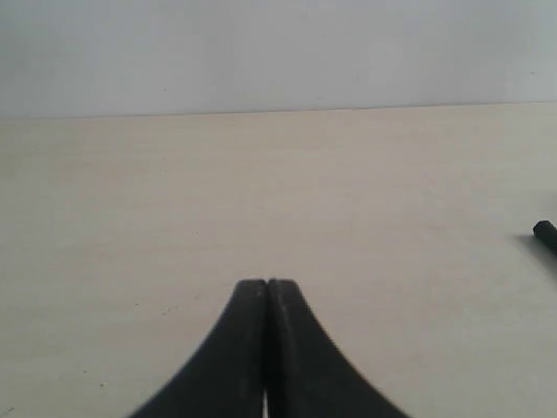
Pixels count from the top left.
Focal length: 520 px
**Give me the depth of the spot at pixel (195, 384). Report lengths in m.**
0.076

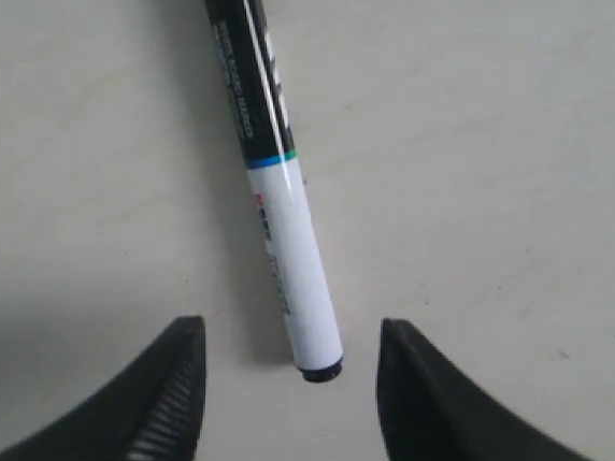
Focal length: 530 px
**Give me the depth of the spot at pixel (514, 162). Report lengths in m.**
0.156

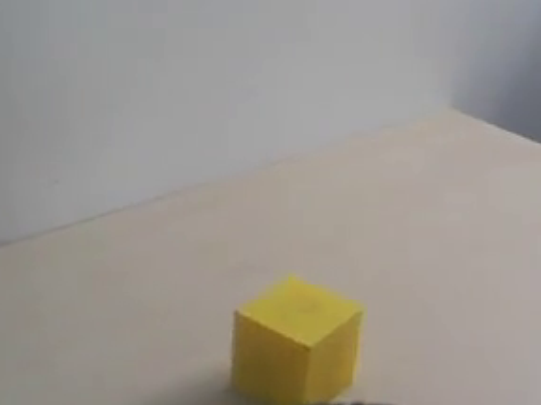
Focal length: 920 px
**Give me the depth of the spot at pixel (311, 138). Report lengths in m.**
0.970

